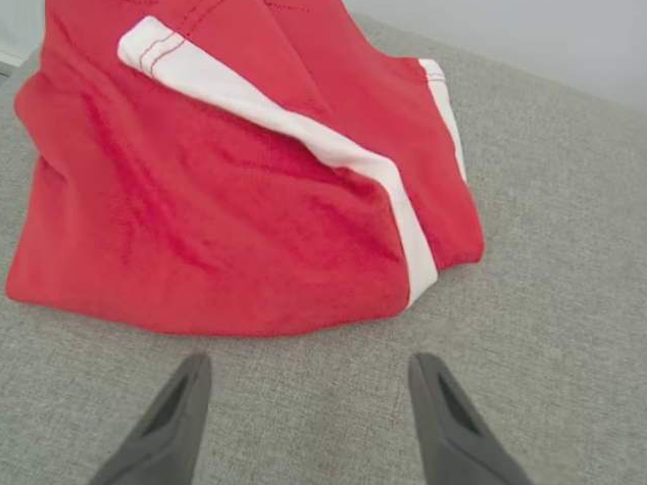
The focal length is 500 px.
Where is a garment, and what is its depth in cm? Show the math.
Pixel: (235, 167)
Edges: (32, 140), (462, 161)
Span in the image = sqrt((462 - 32)^2 + (161 - 140)^2) = 431 px
Real span ≈ 16.2 cm
Depth = focal length * real span / span in the image = 500 * 16.2 / 431 = 18.8 cm
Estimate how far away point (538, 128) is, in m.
0.243
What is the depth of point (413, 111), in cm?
20.9
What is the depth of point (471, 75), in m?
0.262
